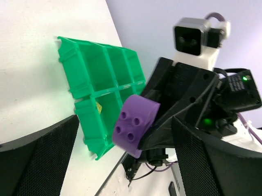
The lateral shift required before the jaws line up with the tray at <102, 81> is 8.6 centimeters left.
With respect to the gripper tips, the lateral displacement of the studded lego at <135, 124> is 1.1 centimeters right.
